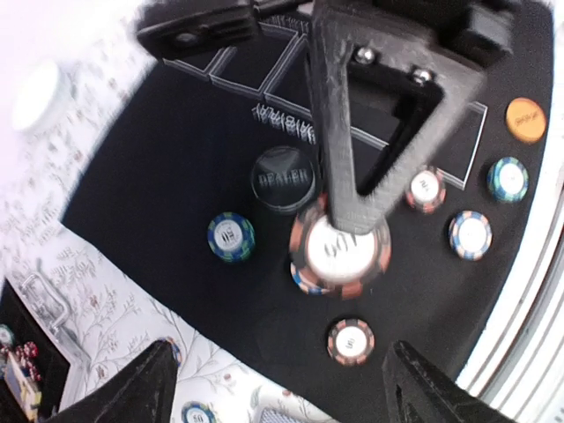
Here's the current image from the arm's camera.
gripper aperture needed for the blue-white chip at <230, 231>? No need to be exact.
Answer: 4 centimetres
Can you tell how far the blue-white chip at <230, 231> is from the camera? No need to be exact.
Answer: 27 centimetres
